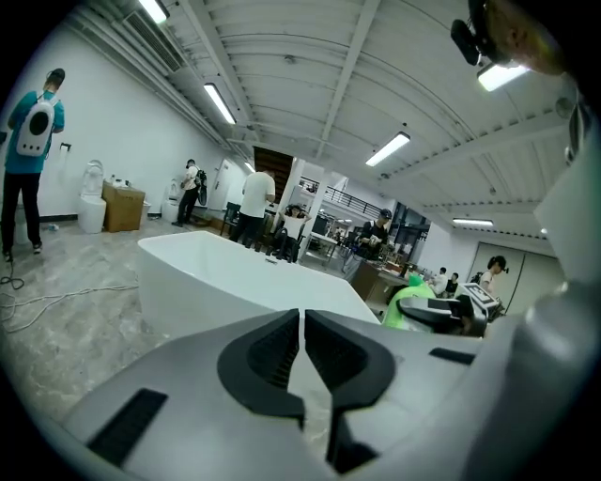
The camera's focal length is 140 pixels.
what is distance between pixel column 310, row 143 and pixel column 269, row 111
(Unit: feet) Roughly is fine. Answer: 4
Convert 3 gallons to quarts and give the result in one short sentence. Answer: 3 gallons is 12 quarts.
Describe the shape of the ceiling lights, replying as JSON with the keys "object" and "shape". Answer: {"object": "ceiling lights", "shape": "long, narrow rectangles"}
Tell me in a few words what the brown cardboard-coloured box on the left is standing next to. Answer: a white toilet
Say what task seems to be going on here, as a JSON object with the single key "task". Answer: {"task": "people working with equipment in a large indoor space, possibly collecting data with hand-held grippers"}
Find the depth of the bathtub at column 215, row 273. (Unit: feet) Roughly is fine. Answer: 4
